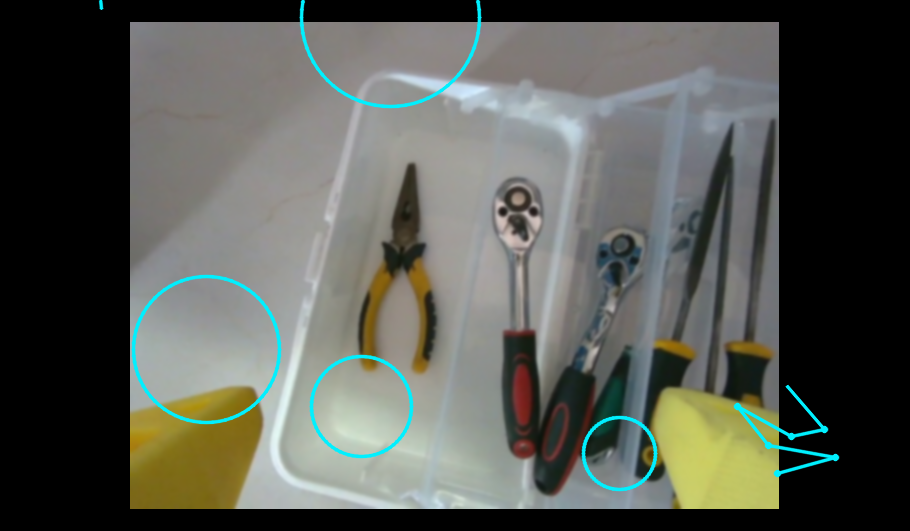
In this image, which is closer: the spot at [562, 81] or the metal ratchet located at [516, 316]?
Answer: metal ratchet located at [516, 316]
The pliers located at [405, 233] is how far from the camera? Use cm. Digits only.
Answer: 31
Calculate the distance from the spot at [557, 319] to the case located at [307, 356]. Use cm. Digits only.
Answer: 15
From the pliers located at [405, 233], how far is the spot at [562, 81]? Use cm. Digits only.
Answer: 18
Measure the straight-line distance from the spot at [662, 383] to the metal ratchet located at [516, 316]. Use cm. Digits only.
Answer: 8
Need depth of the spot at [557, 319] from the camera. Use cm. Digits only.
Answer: 23
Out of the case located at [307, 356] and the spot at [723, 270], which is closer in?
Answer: spot at [723, 270]
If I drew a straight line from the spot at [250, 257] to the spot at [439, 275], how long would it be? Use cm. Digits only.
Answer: 16
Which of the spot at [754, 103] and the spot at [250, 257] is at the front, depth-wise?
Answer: spot at [754, 103]
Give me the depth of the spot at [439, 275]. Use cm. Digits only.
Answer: 31
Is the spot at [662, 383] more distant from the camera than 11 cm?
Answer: yes
